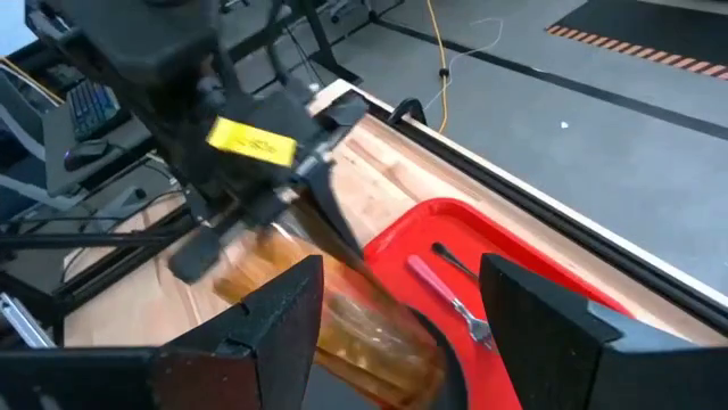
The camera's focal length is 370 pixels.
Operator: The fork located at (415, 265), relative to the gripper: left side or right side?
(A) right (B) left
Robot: A
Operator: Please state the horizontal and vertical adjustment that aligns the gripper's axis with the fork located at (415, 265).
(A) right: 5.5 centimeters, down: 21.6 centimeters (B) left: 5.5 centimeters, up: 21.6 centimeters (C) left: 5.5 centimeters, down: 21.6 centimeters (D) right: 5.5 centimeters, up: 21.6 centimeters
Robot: A
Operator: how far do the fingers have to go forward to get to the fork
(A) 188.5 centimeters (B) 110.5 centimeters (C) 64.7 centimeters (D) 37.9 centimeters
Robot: D
